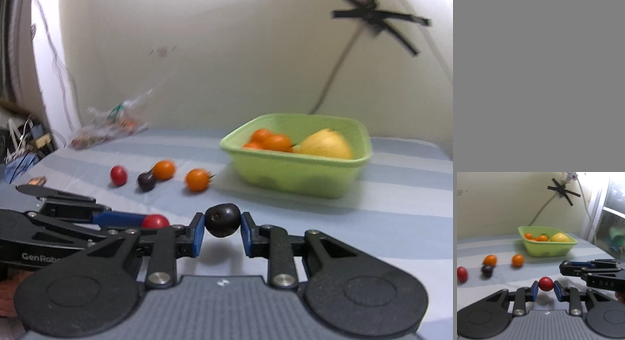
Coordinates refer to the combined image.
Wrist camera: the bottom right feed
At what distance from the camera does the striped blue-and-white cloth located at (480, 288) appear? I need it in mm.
155
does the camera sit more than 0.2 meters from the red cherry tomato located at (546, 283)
No
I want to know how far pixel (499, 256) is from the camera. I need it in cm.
25.9
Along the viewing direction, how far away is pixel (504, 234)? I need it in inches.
17.5
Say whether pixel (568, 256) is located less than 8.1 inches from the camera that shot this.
No
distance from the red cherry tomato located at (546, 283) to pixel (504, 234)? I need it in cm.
38.8
